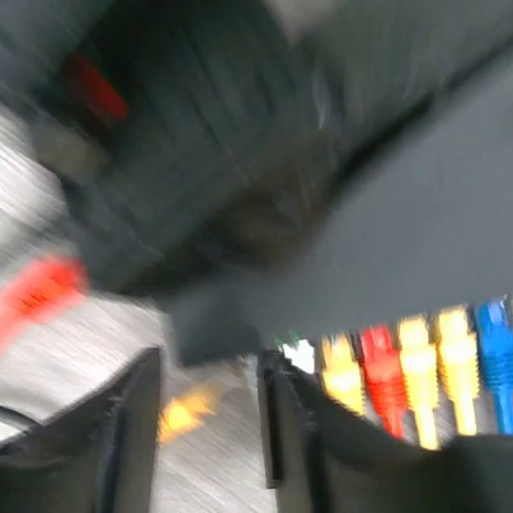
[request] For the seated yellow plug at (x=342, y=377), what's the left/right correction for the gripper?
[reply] 4.5 centimeters to the right.
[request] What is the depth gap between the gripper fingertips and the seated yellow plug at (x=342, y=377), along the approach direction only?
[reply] Roughly 1.0 centimeters.
